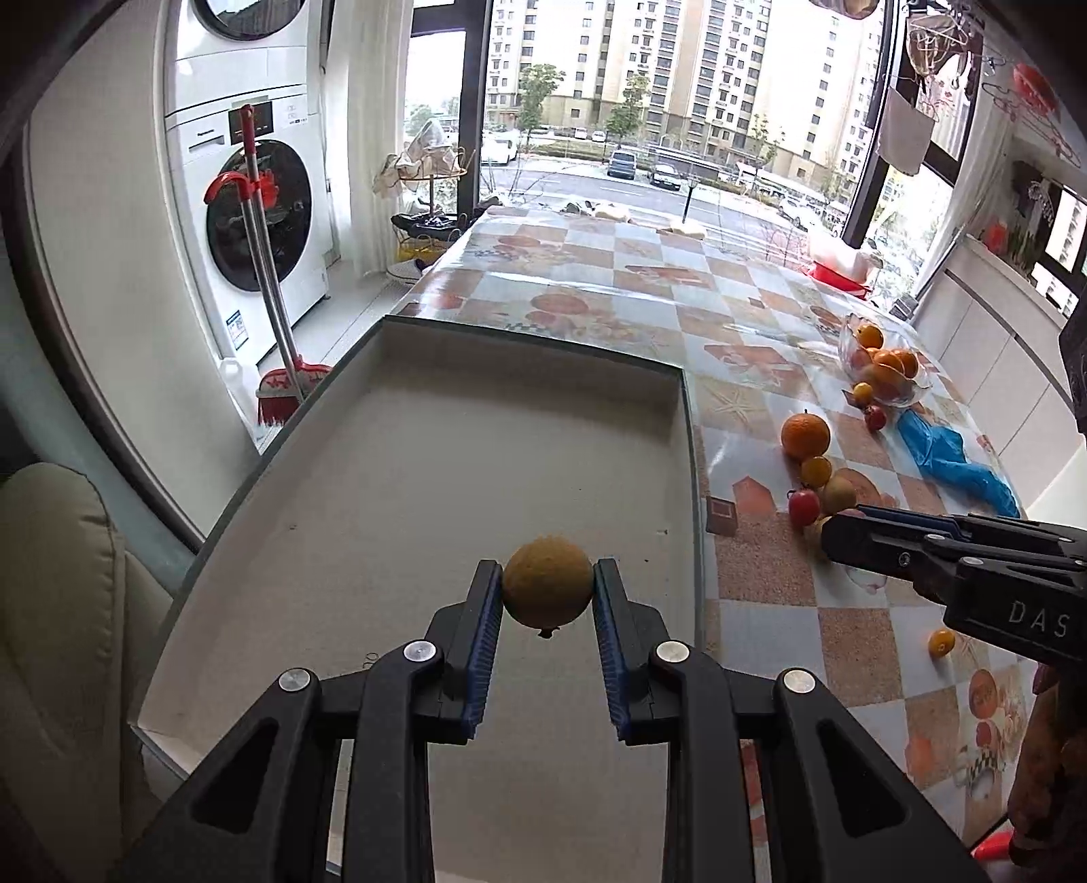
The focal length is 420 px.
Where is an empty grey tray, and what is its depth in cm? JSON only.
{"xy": [434, 476], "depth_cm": 22.0}
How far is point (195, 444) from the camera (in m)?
0.600
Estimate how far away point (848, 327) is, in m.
0.337
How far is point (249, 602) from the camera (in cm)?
15.6
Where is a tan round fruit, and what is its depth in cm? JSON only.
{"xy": [547, 584], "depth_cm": 10.7}
